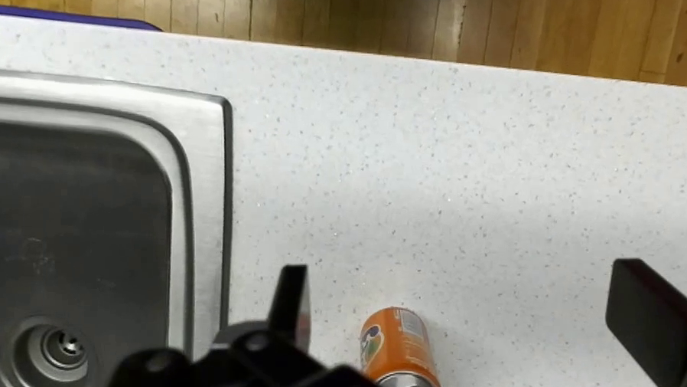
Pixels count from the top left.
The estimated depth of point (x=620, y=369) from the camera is 48.8 cm.
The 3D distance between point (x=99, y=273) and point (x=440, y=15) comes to 90.7 cm.
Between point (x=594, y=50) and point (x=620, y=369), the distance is 90.3 cm.
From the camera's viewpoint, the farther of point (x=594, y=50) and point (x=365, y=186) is point (x=594, y=50).
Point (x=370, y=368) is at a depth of 40.4 cm.
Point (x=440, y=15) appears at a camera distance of 122.0 cm.
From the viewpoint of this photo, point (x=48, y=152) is 55.9 cm away.
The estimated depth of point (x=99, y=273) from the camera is 59.3 cm.
